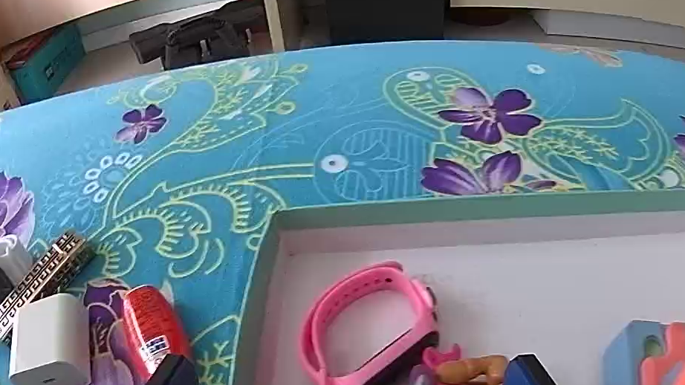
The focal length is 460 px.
Suppose the robot spins its wrist half a turn around the camera's viewing axis. Would the white charger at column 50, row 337 then appear left or right of the pink watch?
right
Measuring each object's horizontal distance from the right edge of the image, which is farther, the pink watch or the white charger?
the white charger
Someone sees this photo directly on a screen. Which half, right or left, should they look at to find the part of the shallow white box at column 524, row 273?
right
